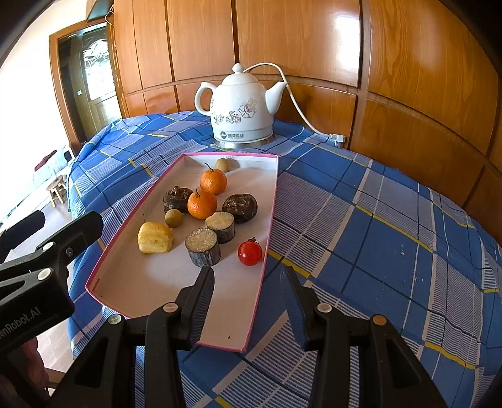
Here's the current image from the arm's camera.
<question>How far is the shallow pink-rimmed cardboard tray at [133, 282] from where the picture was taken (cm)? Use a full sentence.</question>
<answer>The shallow pink-rimmed cardboard tray at [133, 282] appears at a camera distance of 19.0 cm.</answer>
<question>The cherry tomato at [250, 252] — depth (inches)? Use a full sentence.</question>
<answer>Looking through the camera, the cherry tomato at [250, 252] is about 7.7 in away.</answer>
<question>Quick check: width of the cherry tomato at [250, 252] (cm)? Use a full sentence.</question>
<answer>Measured across, the cherry tomato at [250, 252] comes to 2.6 cm.</answer>
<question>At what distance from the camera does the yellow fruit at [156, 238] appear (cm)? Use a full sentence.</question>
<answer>The yellow fruit at [156, 238] appears at a camera distance of 21.1 cm.</answer>
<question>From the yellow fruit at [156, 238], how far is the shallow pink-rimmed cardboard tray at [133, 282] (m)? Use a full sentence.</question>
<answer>The distance of the yellow fruit at [156, 238] from the shallow pink-rimmed cardboard tray at [133, 282] is about 0.061 m.</answer>
